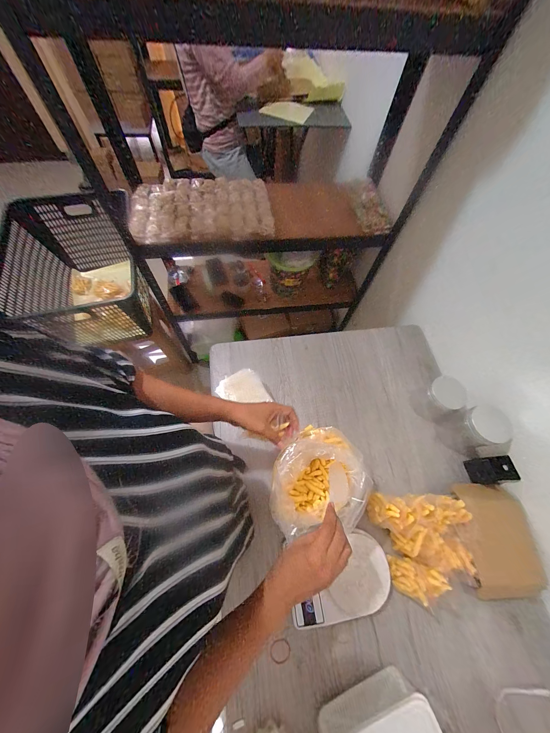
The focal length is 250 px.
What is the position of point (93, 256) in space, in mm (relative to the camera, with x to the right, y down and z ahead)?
(-835, -506, 1136)

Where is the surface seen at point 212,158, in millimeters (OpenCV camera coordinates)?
(-344, -1145, 1364)

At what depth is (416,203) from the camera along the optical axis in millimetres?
787

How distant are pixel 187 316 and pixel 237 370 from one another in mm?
587

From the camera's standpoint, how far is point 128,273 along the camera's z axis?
4.040ft

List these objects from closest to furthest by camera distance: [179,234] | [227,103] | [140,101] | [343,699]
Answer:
[343,699] < [179,234] < [227,103] < [140,101]

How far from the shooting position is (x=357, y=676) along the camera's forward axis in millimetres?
482

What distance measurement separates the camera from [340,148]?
129.0cm

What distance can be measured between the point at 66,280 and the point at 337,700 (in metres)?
1.54

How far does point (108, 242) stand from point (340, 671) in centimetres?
157.6

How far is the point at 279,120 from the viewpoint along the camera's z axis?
3.895ft

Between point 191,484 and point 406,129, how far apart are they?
3.890 feet

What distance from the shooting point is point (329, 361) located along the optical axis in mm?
762

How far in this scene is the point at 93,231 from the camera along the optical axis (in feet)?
3.47

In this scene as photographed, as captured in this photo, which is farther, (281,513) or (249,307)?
(249,307)

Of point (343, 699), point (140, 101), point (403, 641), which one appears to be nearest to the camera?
point (343, 699)

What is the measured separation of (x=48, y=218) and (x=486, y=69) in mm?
1403

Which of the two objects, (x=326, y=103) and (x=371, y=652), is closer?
(x=371, y=652)

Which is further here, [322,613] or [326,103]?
[326,103]

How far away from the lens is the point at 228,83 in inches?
42.03

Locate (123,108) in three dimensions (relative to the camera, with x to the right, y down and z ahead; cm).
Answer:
(-104.5, -178.0, 170.8)

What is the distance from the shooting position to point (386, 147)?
878 millimetres

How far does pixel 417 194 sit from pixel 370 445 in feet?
2.55
